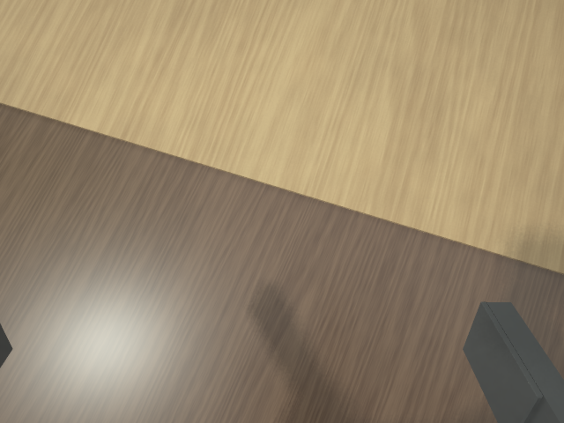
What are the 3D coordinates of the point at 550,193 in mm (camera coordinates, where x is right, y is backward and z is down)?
(132, -202, -9)

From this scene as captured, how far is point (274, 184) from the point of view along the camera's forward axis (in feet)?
0.682

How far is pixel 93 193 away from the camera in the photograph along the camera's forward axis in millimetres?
212

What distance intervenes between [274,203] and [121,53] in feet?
0.401

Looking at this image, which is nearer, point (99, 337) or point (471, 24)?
point (99, 337)

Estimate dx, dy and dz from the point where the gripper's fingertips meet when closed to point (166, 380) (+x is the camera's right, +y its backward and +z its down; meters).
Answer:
(-0.044, -0.096, 0.052)

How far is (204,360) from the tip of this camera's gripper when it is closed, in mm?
110

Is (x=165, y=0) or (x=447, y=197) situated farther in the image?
(x=165, y=0)

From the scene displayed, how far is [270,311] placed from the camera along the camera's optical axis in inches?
7.69

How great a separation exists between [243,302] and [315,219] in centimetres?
5.3

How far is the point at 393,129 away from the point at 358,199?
0.042 metres

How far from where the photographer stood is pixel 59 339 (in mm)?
196

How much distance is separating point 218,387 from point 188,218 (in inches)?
3.22

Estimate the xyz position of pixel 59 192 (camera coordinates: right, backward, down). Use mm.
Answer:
(-116, -213, -10)

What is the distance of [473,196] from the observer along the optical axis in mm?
203

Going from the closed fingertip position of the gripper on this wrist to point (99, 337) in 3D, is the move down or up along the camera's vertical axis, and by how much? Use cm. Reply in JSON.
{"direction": "down", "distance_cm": 3.4}

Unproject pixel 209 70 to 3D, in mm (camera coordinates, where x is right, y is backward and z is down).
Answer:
(-40, -225, -77)

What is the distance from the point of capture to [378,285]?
0.644ft

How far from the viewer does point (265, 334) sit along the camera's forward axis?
193 mm

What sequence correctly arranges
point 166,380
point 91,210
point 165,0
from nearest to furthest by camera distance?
point 166,380
point 91,210
point 165,0

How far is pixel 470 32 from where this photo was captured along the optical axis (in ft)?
0.737

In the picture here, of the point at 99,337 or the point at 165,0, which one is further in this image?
the point at 165,0

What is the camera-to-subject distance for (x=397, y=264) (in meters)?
0.198

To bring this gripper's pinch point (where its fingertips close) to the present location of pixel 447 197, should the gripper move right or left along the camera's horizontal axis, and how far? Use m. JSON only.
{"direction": "right", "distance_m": 0.092}

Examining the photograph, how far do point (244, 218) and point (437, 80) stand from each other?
0.126 meters

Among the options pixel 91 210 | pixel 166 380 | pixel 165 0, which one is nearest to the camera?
pixel 166 380

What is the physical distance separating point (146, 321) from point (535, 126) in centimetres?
21.8
